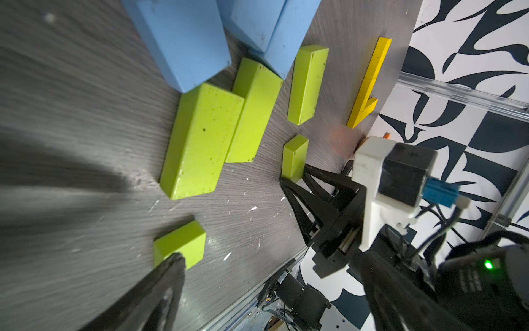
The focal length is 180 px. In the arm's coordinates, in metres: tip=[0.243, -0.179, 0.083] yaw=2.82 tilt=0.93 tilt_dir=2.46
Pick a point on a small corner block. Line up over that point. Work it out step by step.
Small corner block: pixel (184, 242)
Where the gripper would land: (190, 192)
Error right in the picture ~ -0.020 m
Error up in the picture ~ -0.020 m
Picture right, in the arm's axes = (cos(yaw), sin(yaw)) = (cos(2.82), sin(2.82)) = (-0.949, 0.316)
Picture up, in the arm's axes = (-sin(yaw), cos(yaw)) = (-0.316, -0.949)
Move = error right * picture right + error up * picture up = -0.020 * (-0.949, 0.316) + (-0.020) * (-0.316, -0.949) = (0.025, 0.013) m
Target = tip + move = (0.243, -0.179) + (0.025, 0.013) = (0.268, -0.166) m
Length of the move = sqrt(0.025**2 + 0.013**2) = 0.028 m
Lined up to begin with (within 0.02 m)? 0.028 >= 0.02, so no
